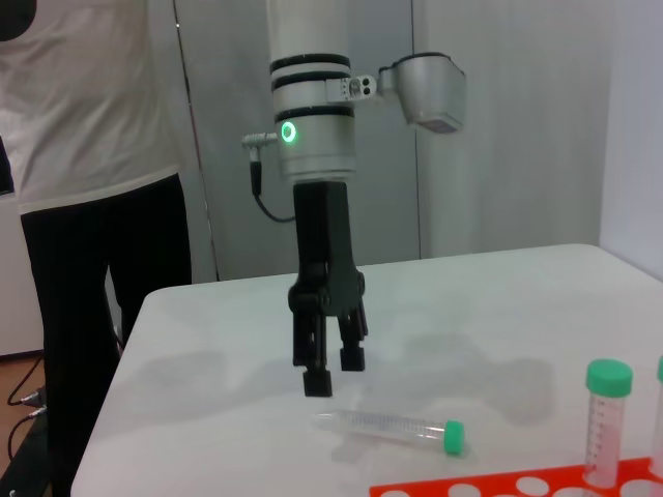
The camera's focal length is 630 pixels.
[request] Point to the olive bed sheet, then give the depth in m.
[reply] The camera can't see the olive bed sheet from here.
[request] What's the distance to pixel (217, 229) from the camera position (m)?
[reply] Depth: 2.08 meters.
[request] Locate the person with one point.
[reply] (93, 208)
